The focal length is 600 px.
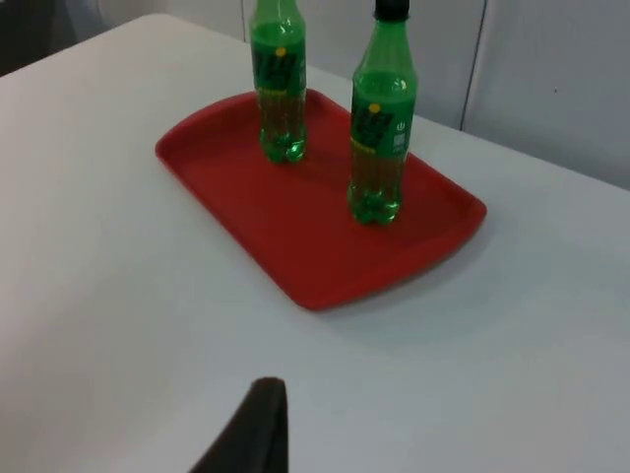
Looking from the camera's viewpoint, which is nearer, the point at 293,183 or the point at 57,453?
the point at 57,453

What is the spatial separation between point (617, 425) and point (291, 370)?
26.8 cm

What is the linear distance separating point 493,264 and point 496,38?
0.964 ft

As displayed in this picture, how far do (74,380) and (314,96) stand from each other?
0.515m

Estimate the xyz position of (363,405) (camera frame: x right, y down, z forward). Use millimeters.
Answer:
(41, 126, 499)

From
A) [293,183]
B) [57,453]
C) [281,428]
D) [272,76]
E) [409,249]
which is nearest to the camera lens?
[281,428]

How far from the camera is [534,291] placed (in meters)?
0.592

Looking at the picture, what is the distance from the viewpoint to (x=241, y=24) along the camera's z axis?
98.4 centimetres

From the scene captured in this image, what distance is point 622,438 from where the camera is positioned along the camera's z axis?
18.73 inches

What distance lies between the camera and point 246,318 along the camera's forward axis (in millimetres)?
569

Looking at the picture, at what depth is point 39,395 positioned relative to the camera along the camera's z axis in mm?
510

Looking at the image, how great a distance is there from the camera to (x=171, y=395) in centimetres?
50.8

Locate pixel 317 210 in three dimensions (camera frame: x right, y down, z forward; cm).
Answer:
(0.4, -5.0, 68.3)

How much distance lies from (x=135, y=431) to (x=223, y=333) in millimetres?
116

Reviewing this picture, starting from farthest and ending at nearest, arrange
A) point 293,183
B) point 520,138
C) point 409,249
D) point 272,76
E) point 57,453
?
point 520,138, point 293,183, point 272,76, point 409,249, point 57,453

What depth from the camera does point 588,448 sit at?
46.9cm

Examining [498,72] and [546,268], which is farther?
[498,72]

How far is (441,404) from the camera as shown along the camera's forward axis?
49.9 cm

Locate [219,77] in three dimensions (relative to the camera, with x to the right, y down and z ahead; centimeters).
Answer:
(-14.7, -27.3, 93.1)

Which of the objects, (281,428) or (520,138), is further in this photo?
(520,138)

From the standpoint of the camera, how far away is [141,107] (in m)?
0.865

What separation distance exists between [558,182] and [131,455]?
0.557 metres
